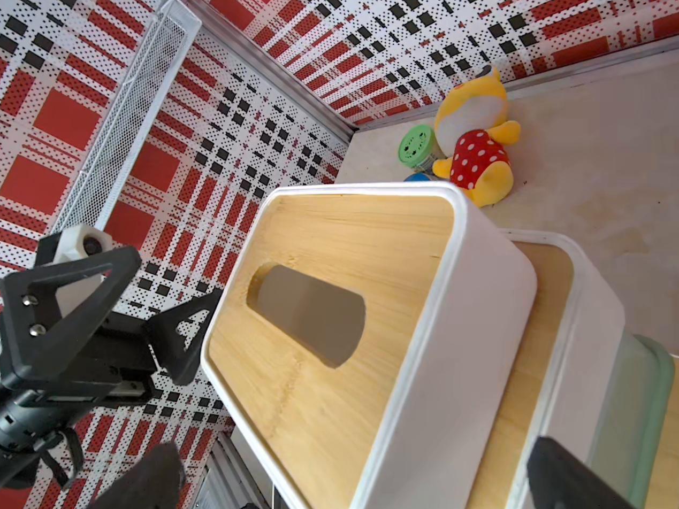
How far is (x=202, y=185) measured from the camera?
75.8cm

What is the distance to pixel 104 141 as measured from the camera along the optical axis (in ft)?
2.042

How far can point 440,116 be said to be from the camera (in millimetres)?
527

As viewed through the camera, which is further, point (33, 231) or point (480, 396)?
point (33, 231)

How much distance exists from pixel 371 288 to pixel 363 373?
0.031 m

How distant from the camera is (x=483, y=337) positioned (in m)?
0.131

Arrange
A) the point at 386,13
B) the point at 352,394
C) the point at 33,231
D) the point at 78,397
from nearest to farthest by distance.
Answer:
the point at 352,394
the point at 78,397
the point at 386,13
the point at 33,231

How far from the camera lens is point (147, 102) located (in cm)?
65.4

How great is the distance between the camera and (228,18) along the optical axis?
714mm

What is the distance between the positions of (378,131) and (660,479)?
2.332ft

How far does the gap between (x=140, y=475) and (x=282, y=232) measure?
0.152 meters

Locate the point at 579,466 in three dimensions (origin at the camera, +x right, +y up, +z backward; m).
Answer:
(0.057, -0.047, -0.083)

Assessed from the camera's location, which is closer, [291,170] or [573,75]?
[573,75]

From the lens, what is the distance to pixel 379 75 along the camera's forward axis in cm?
71.0

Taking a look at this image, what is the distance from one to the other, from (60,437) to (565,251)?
343mm

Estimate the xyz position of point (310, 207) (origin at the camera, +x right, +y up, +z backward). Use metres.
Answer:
(-0.016, 0.025, -0.207)

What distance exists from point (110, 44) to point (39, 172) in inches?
9.46

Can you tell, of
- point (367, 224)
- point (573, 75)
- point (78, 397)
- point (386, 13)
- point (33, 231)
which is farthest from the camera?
point (33, 231)

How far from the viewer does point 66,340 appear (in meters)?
0.207

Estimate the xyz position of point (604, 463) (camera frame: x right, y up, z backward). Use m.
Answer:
(0.134, -0.099, -0.176)

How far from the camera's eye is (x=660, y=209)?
0.345 meters

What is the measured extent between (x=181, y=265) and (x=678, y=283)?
766 mm

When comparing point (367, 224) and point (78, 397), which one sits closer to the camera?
point (367, 224)
